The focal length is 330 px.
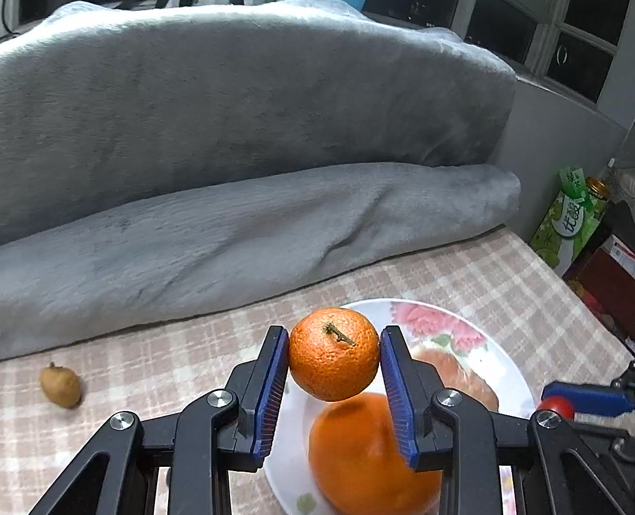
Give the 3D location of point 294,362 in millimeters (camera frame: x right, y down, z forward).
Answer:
(-8, 38, 116)

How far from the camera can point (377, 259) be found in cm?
30.0

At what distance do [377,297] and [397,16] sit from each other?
114.3cm

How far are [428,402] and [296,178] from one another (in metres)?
0.205

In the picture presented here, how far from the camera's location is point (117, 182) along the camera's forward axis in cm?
19.6

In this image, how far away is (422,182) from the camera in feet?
0.985

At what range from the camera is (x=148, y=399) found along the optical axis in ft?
0.594

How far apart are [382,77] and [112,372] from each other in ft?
0.976

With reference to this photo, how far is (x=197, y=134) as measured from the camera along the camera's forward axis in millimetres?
204

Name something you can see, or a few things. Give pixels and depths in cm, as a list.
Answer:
- grey plush blanket [211,117]: 20.1 cm
- mandarin [334,354]: 11.1 cm
- green carton [566,220]: 55.8 cm

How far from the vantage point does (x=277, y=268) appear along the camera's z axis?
25.0cm

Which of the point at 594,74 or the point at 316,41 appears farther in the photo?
the point at 594,74

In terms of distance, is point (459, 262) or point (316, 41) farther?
point (459, 262)

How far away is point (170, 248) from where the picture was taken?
0.211 metres

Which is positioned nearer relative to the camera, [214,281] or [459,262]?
[214,281]

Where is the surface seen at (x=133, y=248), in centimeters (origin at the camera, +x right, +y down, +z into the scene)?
(-12.3, -0.5, 19.8)

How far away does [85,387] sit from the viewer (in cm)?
17.3

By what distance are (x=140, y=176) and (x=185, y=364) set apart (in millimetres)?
132
